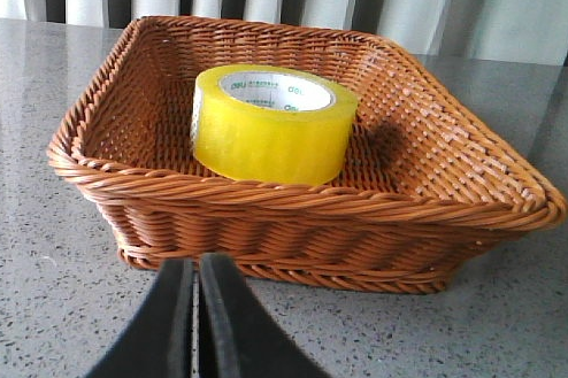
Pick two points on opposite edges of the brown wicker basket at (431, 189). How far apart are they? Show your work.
True size ≈ 23.9 cm
Edge pixels: (58, 129), (548, 181)
Size in the image = √((548 - 58)² + (181 - 129)²) = 493 px
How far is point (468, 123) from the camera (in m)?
0.35
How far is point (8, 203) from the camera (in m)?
0.34
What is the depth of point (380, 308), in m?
0.28
